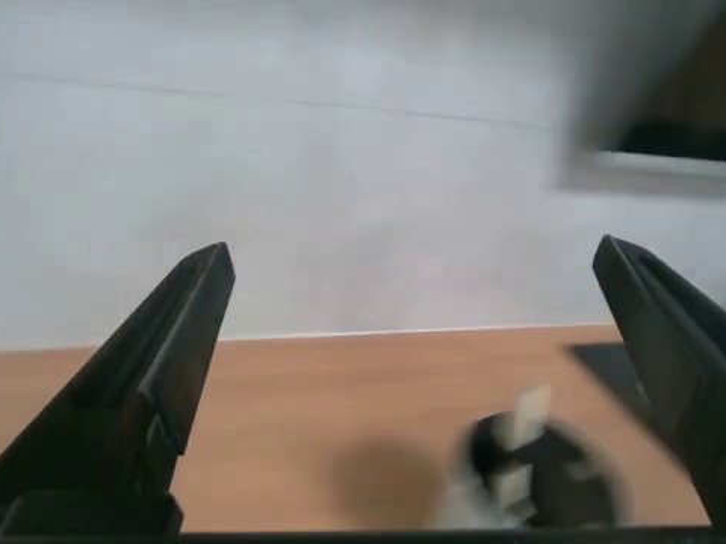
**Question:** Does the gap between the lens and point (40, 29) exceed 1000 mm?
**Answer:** no

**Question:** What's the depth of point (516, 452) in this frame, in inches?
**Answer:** 16 in

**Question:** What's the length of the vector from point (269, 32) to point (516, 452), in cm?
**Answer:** 58 cm

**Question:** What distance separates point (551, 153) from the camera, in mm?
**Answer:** 827 mm

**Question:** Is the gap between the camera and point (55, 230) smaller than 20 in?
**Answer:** no

